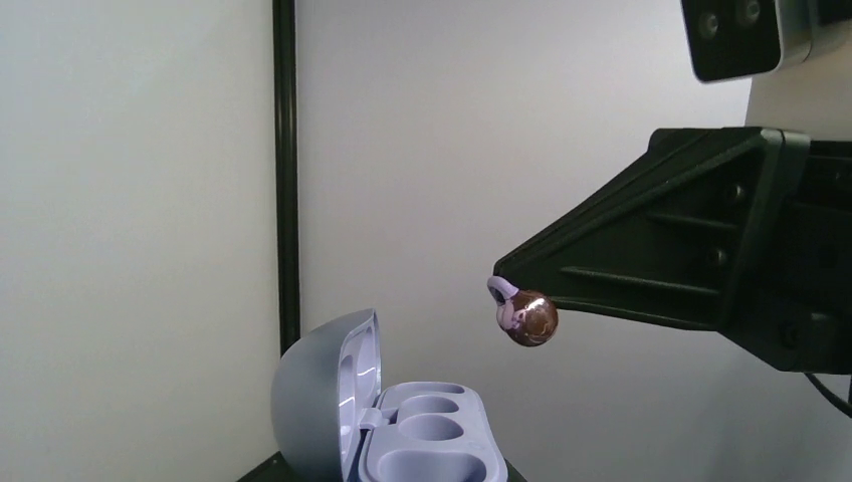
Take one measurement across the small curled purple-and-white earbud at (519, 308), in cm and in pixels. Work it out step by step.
True size ≈ 1.6 cm
Edges: (509, 336), (527, 290)
Apparent size = √((527 − 509)² + (336 − 290)²) = 49 px
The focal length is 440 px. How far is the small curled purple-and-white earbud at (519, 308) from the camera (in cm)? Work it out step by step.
Distance from the camera = focal length × true size ÷ apparent size = 440 × 1.6 ÷ 49 = 14.4 cm
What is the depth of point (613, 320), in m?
0.638
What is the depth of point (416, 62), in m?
0.723
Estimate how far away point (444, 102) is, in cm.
71.1
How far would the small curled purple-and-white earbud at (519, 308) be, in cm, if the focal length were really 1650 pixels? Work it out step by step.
Distance from the camera = focal length × true size ÷ apparent size = 1650 × 1.6 ÷ 49 = 53.9 cm
